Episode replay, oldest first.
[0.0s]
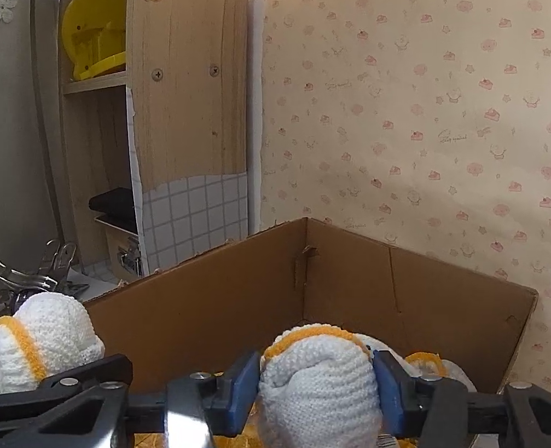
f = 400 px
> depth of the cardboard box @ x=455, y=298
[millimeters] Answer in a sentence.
The cardboard box @ x=455, y=298 is at a depth of 299 mm.
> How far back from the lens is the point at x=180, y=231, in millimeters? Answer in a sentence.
In camera coordinates, the point at x=180, y=231 has a depth of 387 mm.
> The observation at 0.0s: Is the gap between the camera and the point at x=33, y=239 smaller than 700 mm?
yes
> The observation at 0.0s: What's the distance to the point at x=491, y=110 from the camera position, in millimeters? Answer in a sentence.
The depth of the point at x=491, y=110 is 250 mm.
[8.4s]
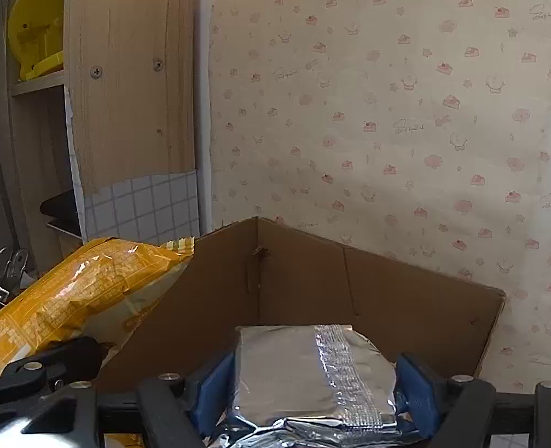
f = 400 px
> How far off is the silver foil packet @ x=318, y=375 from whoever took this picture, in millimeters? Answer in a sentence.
The z-distance from the camera to the silver foil packet @ x=318, y=375 is 120 mm.
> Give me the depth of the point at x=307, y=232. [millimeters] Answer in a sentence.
The depth at the point at x=307, y=232 is 339 mm.
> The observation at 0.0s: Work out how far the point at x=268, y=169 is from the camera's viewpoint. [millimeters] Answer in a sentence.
The point at x=268, y=169 lies at roughly 415 mm from the camera.
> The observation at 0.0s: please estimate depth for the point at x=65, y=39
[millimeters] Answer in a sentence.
The point at x=65, y=39 has a depth from the camera of 392 mm.
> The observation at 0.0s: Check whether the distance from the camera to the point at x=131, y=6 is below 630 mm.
yes
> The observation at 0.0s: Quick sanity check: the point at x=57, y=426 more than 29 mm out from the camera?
yes
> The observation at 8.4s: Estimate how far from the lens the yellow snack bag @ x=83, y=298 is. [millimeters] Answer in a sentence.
The camera's distance to the yellow snack bag @ x=83, y=298 comes out to 149 mm.
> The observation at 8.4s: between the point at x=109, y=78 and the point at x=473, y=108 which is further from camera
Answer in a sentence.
When the point at x=109, y=78 and the point at x=473, y=108 are compared by camera distance, the farther is the point at x=109, y=78.
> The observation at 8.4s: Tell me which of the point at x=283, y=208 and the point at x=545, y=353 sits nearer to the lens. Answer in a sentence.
Weighing the point at x=283, y=208 against the point at x=545, y=353 for camera distance, the nearer is the point at x=545, y=353.
